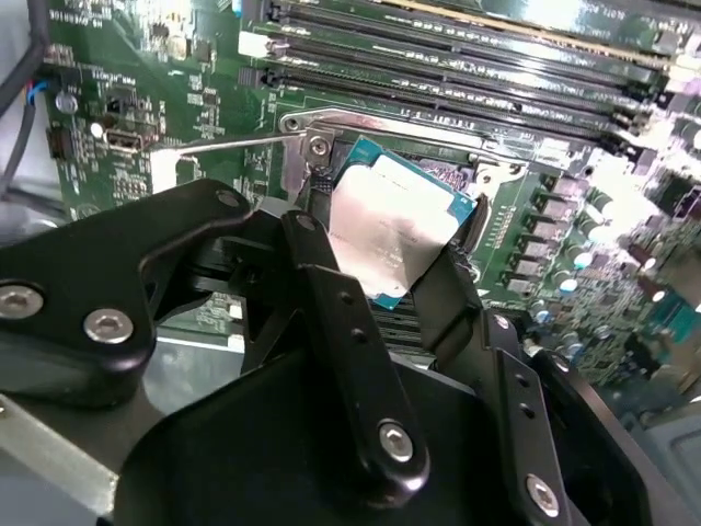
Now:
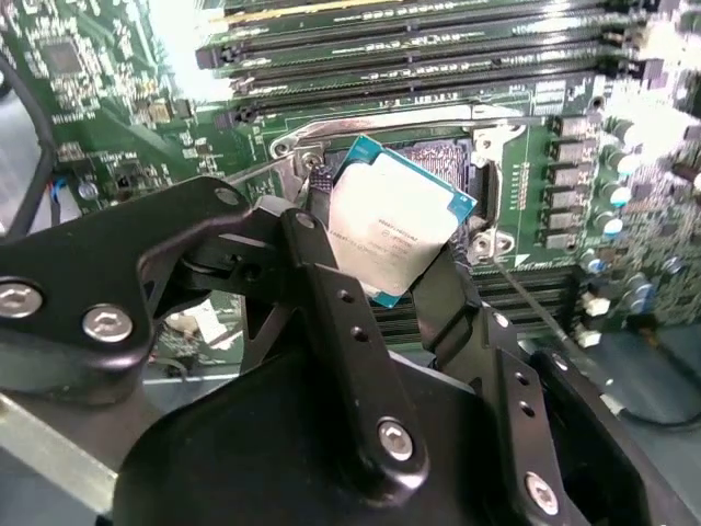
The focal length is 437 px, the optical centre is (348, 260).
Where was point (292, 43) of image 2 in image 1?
[339, 24]
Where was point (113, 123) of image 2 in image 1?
[120, 40]
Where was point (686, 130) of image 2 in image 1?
[649, 218]
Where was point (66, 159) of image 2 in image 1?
[52, 61]
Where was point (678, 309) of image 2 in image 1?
[596, 371]
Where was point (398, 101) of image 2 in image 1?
[419, 113]
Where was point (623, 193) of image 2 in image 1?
[586, 258]
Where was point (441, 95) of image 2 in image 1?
[460, 121]
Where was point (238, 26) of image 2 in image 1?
out of view
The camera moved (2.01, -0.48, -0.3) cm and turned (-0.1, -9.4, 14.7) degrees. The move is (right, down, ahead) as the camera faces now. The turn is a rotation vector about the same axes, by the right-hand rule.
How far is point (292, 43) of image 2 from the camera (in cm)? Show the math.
Same point in image 1: (339, 24)
Lens distortion: small
Corrected for the turn = (339, 24) rotated by (0.1, 9.4, -14.7) degrees = (350, 24)
Shift in x = 350 − 292 = 58 px
Pixels from centre = 350 − 348 = 2 px
Depth = (focal length × move right − pixels from centre × move ahead) ÷ shift = (437 × 2.01 − 2 × (-0.3)) ÷ 58 = (878.37 − (-0.6)) ÷ 58 = 878.97 ÷ 58 = 15.2 cm
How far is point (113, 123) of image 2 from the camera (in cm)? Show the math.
Same point in image 1: (120, 40)
Lens distortion: small
Corrected for the turn = (120, 40) rotated by (0.1, 9.4, -14.7) degrees = (161, 107)
Shift in x = 161 − 113 = 48 px
Pixels from centre = 161 − 348 = -187 px
Depth = (focal length × move right − pixels from centre × move ahead) ÷ shift = (437 × 2.01 − (-187) × (-0.3)) ÷ 48 = (878.37 − 56.1) ÷ 48 = 822.27 ÷ 48 = 17.1 cm
